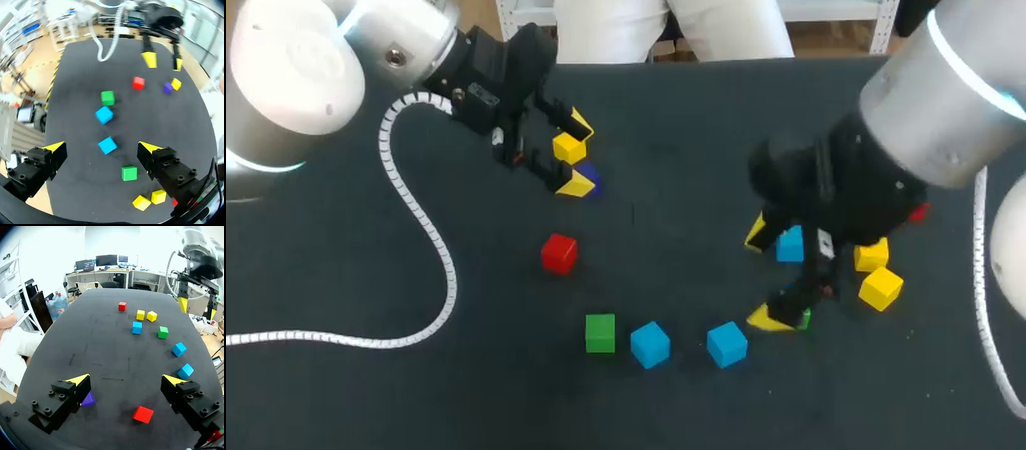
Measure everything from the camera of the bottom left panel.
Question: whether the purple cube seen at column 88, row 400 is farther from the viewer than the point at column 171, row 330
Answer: no

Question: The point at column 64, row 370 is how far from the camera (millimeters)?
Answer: The point at column 64, row 370 appears at a camera distance of 244 mm.

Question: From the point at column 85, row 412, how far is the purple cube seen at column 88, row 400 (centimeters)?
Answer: The actual distance between the point at column 85, row 412 and the purple cube seen at column 88, row 400 is close to 4.3 cm.

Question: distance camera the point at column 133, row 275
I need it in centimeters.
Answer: Measured from the camera, the point at column 133, row 275 is 223.2 cm away.

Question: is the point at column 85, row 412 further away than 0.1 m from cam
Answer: yes

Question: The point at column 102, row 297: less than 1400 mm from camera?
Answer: yes

